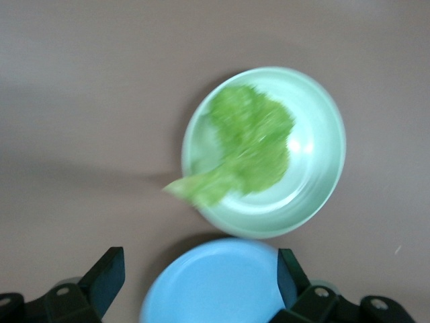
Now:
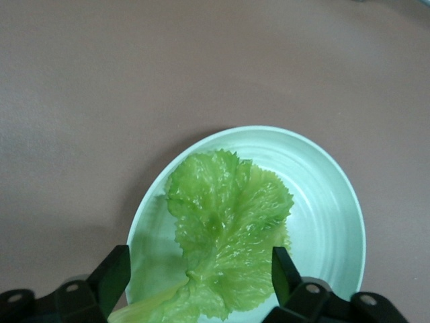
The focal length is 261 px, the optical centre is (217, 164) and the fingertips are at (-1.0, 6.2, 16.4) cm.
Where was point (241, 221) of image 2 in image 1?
[256, 133]
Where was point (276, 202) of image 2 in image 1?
[280, 122]
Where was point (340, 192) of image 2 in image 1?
[328, 120]
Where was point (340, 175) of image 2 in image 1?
[328, 107]
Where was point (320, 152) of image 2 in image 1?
[314, 88]
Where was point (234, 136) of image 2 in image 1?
[254, 76]
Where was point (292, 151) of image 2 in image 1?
[294, 87]
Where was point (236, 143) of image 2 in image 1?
[255, 81]
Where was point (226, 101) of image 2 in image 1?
[249, 50]
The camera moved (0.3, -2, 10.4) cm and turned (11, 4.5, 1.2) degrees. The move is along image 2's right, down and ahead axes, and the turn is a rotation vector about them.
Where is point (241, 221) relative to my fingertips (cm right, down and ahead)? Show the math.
In image 1: (256, 133)
Lens distortion: small
Without the rotation = (256, 133) rotated by (-11, -4.5, -1.2) degrees = (235, 183)
Disparity in y = 183 - 221 = -38 px
Pixels from centre = 183 - 164 = 19 px
Depth = (focal length × move down - pixels from centre × move ahead) / disparity = (261 × (-2) - 19 × 10.4) / (-38) = (-522 - 197.6) / (-38) = -719.6 / (-38) = 18.9 cm
Right of the camera = (x - centre x) × depth / focal length = (241 - 217) × 18.9 / 261 = 1.7 cm
Down from the camera = (y - centre y) × depth / focal length = (221 - 164) × 18.9 / 261 = 4.1 cm
From the fingertips = (right, down, depth) - fingertips = (1.7, 4.1, 18.9) - (-1.0, 6.2, 16.4) = (2.7, -2.1, 2.5) cm
Would the fingertips close on that exact spot? no
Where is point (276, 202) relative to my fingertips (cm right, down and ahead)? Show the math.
In image 1: (280, 122)
Lens distortion: small
Without the rotation = (280, 122) rotated by (-11, -4.5, -1.2) degrees = (258, 172)
Disparity in y = 172 - 202 = -30 px
Pixels from centre = 172 - 164 = 8 px
Depth = (focal length × move down - pixels from centre × move ahead) / disparity = (261 × (-2) - 8 × 10.4) / (-30) = (-522 - 83.2) / (-30) = -605.2 / (-30) = 20.2 cm
Right of the camera = (x - centre x) × depth / focal length = (276 - 217) × 20.2 / 261 = 4.6 cm
Down from the camera = (y - centre y) × depth / focal length = (202 - 164) × 20.2 / 261 = 2.9 cm
From the fingertips = (right, down, depth) - fingertips = (4.6, 2.9, 20.2) - (-1.0, 6.2, 16.4) = (5.6, -3.3, 3.8) cm
Would the fingertips close on that exact spot? no
